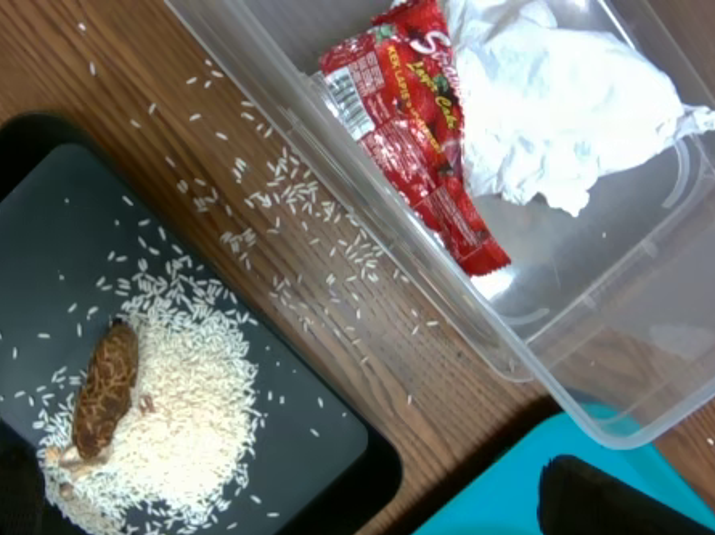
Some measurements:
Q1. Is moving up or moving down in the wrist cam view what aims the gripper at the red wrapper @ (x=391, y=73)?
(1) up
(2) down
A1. 1

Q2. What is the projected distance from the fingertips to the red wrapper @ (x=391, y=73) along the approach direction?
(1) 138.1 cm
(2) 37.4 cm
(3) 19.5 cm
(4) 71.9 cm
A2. 3

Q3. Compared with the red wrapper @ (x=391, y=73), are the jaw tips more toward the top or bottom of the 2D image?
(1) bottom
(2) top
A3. 1

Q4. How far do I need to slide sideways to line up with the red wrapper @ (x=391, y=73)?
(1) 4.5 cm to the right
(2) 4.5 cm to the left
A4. 1

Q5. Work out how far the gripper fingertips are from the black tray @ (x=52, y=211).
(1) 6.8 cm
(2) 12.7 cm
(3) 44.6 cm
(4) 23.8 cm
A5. 4

